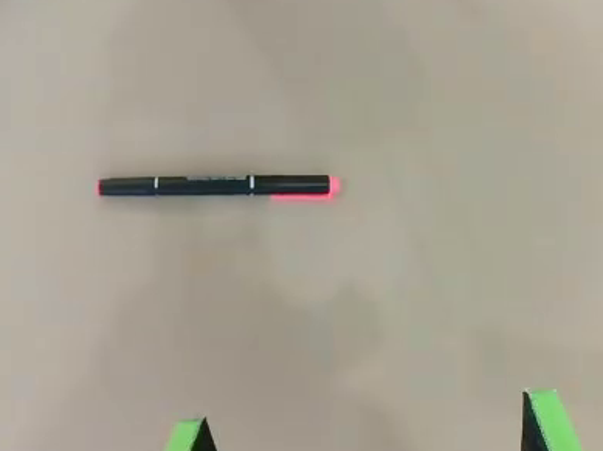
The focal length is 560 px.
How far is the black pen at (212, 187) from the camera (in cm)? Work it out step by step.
Actual size ≈ 13.4 cm
Edges: (98, 187), (338, 187)
Apparent size = 338 - 98 = 240 px
Distance = focal length * actual size / apparent size = 560 * 13.4 / 240 = 31.3 cm
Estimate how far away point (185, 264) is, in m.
0.304
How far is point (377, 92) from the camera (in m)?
0.319
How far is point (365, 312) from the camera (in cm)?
32.8
